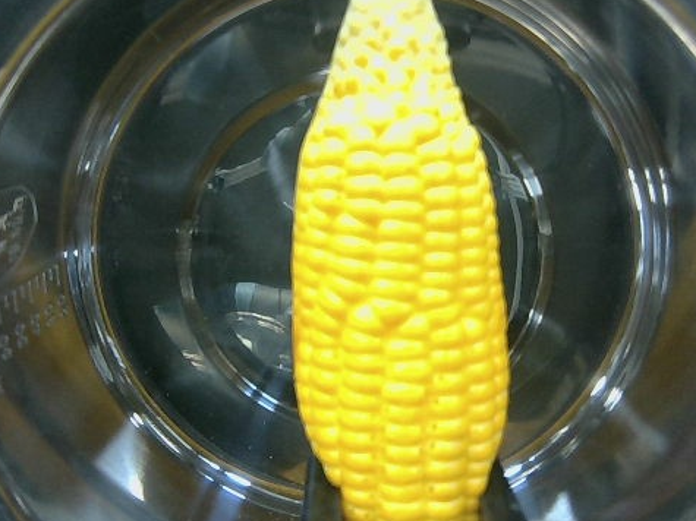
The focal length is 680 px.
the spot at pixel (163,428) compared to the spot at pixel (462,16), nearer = The spot at pixel (462,16).
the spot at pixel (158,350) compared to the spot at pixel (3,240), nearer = The spot at pixel (3,240).
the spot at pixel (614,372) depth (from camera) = 22.6 centimeters.
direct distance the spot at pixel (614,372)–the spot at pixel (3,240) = 19.2 centimeters.
